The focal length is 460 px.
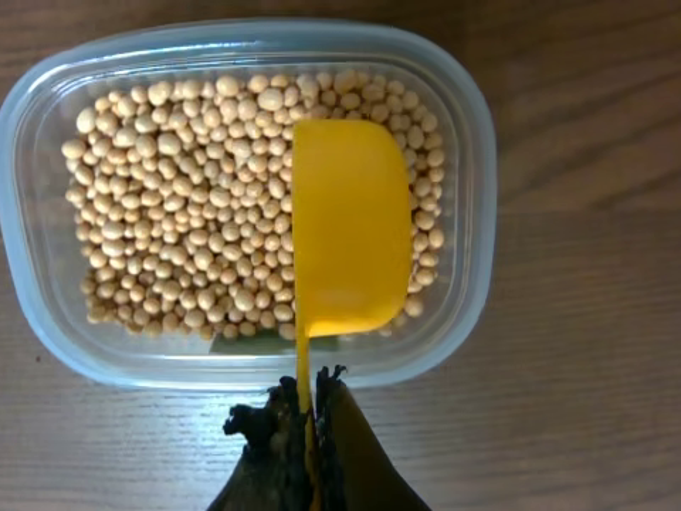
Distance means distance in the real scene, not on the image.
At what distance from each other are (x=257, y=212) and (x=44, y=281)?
0.079 metres

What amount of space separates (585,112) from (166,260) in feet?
0.623

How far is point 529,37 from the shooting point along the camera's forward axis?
20.2 centimetres

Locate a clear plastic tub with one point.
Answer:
(33, 307)

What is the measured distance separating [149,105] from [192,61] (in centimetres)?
2.4

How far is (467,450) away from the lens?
0.256 metres

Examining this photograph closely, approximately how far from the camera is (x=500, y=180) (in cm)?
22.1

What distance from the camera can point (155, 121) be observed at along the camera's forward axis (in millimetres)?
152

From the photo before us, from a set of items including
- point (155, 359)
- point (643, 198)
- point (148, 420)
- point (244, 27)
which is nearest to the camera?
point (244, 27)

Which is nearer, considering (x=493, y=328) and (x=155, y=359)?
(x=155, y=359)

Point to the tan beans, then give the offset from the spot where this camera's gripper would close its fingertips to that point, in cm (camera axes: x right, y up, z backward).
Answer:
(187, 185), offset (-4.6, 6.0, -6.8)

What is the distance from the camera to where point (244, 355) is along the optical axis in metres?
0.167

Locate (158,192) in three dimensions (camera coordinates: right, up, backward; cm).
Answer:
(-6.7, 2.3, -16.4)

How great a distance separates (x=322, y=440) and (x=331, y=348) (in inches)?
3.84

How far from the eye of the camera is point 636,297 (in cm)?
23.5

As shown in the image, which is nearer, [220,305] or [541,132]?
[220,305]

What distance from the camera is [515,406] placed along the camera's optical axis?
0.250 metres

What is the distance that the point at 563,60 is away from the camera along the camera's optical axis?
0.673ft

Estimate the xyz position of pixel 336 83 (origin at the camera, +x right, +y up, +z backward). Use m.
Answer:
(-0.001, 0.056, -0.150)

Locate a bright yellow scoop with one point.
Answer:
(346,226)
